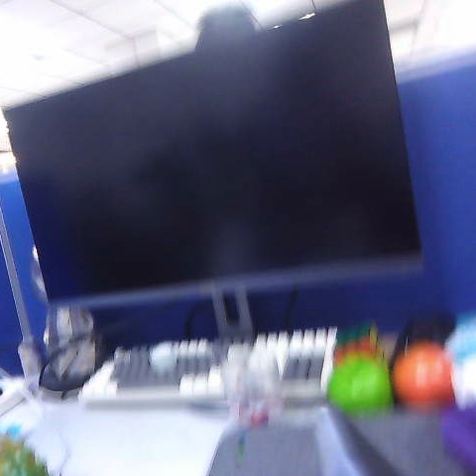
Q1. To drop the green fruit seen at (359, 387) out of the shot soonest, which way should the camera pan, right or left?
A1. left

Q2. To make the centring error on the keyboard seen at (126, 381) worse, should the camera be rotated right or left?
A2. right

